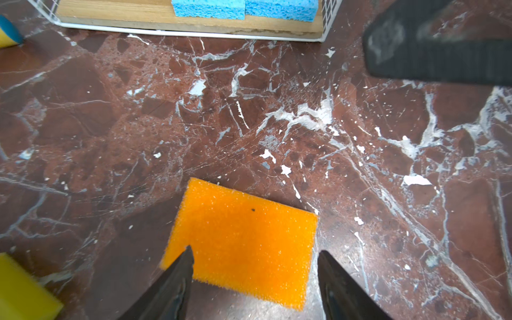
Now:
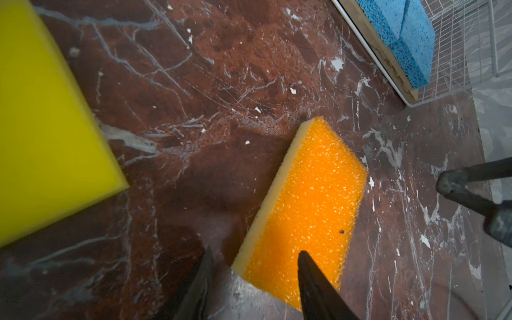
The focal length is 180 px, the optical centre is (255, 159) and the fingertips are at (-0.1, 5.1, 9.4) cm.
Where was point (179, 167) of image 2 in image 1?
[88, 276]
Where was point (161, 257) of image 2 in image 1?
out of view
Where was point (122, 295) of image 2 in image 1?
out of view
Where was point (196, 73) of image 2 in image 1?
[77, 207]
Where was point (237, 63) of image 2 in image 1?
[102, 174]
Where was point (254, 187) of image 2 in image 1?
[148, 256]
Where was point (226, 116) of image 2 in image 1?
[107, 220]
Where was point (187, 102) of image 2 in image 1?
[78, 230]
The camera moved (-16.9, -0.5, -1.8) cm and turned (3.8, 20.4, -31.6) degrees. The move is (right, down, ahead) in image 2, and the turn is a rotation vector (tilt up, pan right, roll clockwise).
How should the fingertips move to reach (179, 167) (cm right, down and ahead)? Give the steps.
In image 1: (88, 276)
Lens distortion: small
Without the rotation = (88, 276) rotated by (-3.8, -20.4, 31.6) degrees = (-211, 170)
Parallax in x = -211 - 179 = -390 px
Pixels from centre = -211 - 255 = -466 px
Depth = (focal length * move right - pixels from centre * move ahead) / parallax = (180 * (-16.9) - (-466) * (-1.8)) / (-390) = (-3042 - 838.8) / (-390) = -3880.8 / (-390) = 10.0 cm
Right of the camera = (x - centre x) * depth / focal length = (179 - 255) * 10.0 / 180 = -4.2 cm
Down from the camera = (y - centre y) * depth / focal length = (167 - 159) * 10.0 / 180 = 0.4 cm
Offset = (right, down, depth) - fingertips = (-4.2, 0.4, 10.0) - (-0.1, 5.1, 9.4) = (-4.1, -4.7, 0.6) cm
Is that point where the fingertips would close? no
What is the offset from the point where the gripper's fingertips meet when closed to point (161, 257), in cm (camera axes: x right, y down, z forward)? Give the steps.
In image 1: out of view, so can't triangulate
Depth by eye ≈ 9.3 cm
Right of the camera ≈ -4.8 cm
Down from the camera ≈ 4.7 cm
Offset = (right, down, depth) - fingertips = (-4.8, 4.7, 9.3) - (-0.1, 5.1, 9.4) = (-4.7, -0.4, -0.1) cm
Is that point where the fingertips would close? maybe
